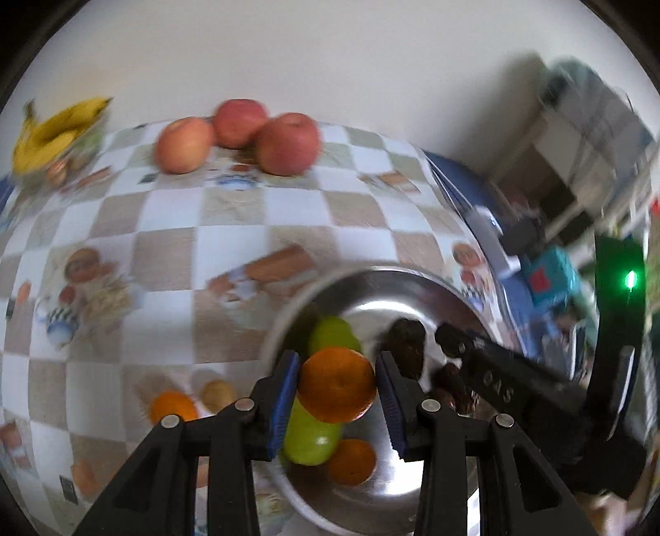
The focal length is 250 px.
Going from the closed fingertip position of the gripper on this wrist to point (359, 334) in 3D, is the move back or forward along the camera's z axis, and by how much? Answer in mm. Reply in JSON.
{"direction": "forward", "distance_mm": 83}

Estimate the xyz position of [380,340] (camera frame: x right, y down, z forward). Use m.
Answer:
(0.040, 0.044, 0.217)

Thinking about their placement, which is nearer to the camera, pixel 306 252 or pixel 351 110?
pixel 306 252

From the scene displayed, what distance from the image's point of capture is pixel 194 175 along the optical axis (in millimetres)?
239

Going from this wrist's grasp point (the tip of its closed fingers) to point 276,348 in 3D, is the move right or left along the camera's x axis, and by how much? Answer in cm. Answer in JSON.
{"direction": "left", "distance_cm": 3.7}

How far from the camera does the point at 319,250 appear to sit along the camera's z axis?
23.3 centimetres

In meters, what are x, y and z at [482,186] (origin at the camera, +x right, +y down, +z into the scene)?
(0.339, -0.239, 0.476)

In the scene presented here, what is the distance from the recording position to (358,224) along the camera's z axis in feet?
0.860

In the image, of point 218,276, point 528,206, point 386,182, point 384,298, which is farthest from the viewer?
point 528,206

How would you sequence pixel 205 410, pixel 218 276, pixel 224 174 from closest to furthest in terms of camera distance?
pixel 205 410 < pixel 218 276 < pixel 224 174

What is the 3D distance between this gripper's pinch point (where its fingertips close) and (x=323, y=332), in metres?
0.046

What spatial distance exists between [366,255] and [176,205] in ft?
0.661

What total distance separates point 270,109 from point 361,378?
41.3 cm

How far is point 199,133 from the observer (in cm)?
20.8

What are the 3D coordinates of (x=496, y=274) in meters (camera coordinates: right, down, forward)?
(0.246, -0.024, 0.326)

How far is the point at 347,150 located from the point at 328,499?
0.418m

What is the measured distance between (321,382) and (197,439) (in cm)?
5.9

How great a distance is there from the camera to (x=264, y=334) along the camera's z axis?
19.0 cm

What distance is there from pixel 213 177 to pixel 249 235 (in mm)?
103

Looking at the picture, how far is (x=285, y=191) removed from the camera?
26.1cm

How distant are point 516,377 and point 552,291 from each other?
14.15 inches

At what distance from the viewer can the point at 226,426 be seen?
6.4cm

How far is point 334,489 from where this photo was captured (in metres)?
0.145

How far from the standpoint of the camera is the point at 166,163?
0.688 feet

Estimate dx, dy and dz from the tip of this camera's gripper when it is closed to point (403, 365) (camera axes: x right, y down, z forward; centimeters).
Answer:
(5.5, 2.6, 6.0)

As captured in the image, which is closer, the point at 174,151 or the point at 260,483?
the point at 260,483
